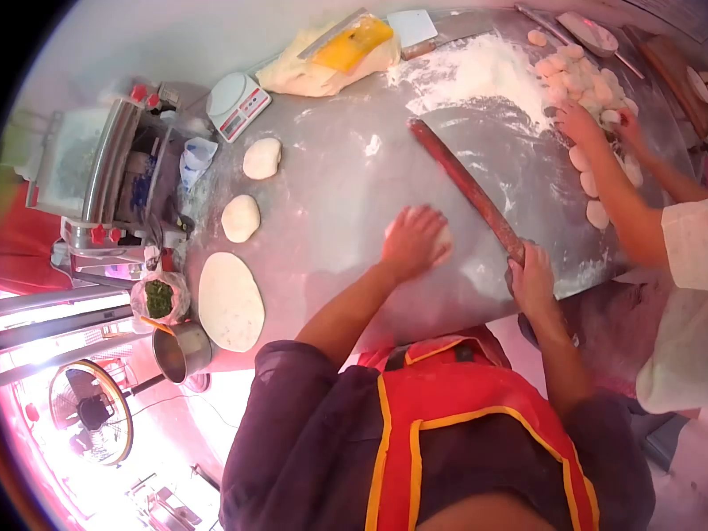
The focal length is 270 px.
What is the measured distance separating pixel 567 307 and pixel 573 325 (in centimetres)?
9.1

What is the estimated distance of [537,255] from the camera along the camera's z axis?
39.6cm

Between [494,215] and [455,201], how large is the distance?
8.5 centimetres

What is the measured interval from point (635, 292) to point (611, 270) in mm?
82

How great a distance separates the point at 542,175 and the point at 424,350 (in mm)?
424

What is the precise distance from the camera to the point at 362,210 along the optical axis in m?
0.52

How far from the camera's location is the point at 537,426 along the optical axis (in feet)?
0.55

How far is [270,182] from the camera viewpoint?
0.57 meters

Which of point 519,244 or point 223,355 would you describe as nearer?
point 519,244

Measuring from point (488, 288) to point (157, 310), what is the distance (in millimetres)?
889

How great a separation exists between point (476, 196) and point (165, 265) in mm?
769

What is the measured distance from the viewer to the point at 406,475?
146 millimetres

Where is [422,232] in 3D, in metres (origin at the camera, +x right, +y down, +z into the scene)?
(0.115, -0.056, 0.447)

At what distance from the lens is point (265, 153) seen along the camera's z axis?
1.761 feet

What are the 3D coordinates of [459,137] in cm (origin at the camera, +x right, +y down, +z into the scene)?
(20.1, -25.8, 47.0)

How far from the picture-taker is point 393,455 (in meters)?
0.17

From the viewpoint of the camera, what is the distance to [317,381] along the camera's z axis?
10.35 inches

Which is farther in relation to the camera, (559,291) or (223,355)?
(223,355)

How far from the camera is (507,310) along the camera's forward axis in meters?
0.53

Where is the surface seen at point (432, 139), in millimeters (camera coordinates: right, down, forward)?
(139, -235, 451)
